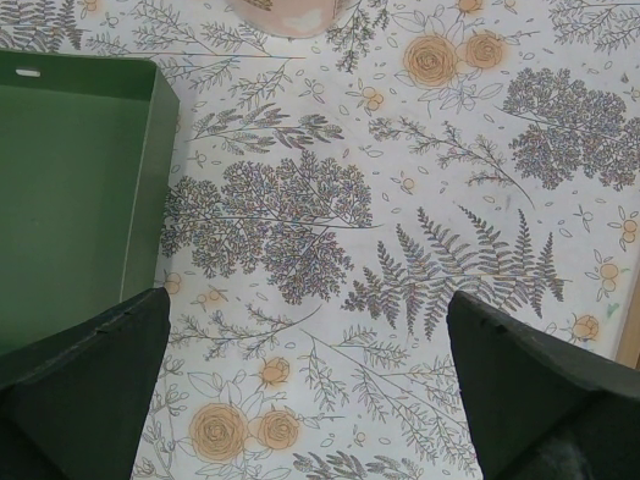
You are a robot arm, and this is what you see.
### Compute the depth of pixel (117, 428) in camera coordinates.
11.0 centimeters or so.

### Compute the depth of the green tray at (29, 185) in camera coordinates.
32.8 centimeters or so.

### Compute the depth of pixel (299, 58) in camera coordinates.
34.5 centimeters or so.

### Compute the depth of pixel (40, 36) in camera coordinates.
34.0 centimeters or so.

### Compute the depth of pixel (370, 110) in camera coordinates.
34.3 centimeters or so.

